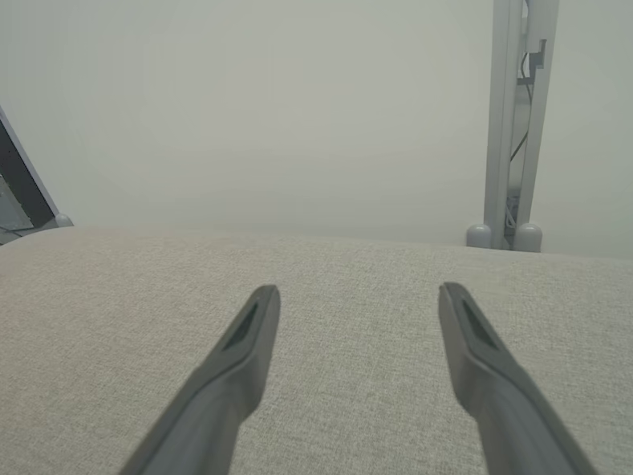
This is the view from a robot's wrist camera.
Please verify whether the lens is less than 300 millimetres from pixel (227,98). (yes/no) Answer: no
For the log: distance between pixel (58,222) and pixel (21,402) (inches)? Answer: 34.6 inches
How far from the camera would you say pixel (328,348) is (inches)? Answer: 10.3 inches
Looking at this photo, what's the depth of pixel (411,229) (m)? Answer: 0.683 metres
